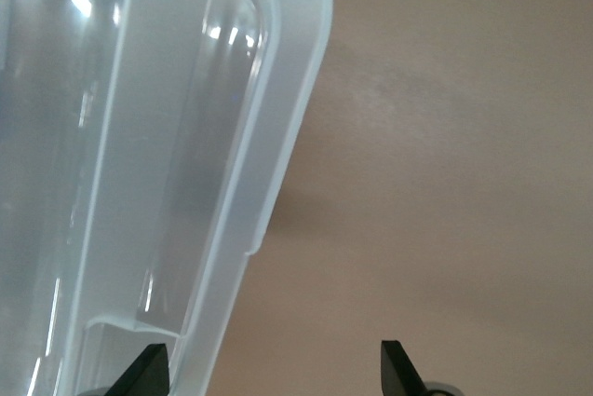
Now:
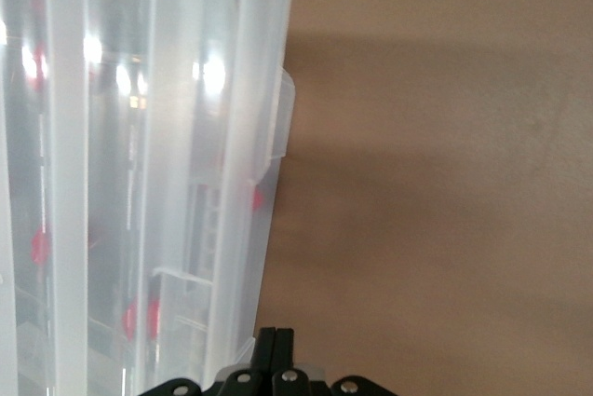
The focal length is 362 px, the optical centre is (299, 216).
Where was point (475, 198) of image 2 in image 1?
[205, 142]
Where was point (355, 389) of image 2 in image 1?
on the gripper
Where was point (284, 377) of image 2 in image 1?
on the gripper
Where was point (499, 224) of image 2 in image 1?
[225, 168]
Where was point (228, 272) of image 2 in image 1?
moved
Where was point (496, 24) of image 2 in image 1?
out of view
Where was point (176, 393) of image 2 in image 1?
on the gripper
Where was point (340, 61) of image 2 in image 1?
out of view
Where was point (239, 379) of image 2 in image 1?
on the gripper
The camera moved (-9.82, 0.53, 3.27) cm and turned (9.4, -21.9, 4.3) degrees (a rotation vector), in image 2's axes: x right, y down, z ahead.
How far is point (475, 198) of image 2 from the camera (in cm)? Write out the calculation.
In image 1: (205, 142)
Lens distortion: small
With the camera's turn undone = (205, 142) rotated by (-9.4, 21.9, -4.3) degrees = (343, 206)
Disparity in x = 343 - 475 = -132 px
Pixels from centre = 343 - 299 = 44 px
Depth = (focal length * move right - pixels from centre * move ahead) / disparity = (362 * (-9.82) - 44 * 3.27) / (-132) = (-3554.84 - 143.88) / (-132) = -3698.72 / (-132) = 28.0 cm
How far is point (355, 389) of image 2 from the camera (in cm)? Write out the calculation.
In image 1: it moves with the camera, so can't triangulate
Depth by eye ~ 10.7 cm
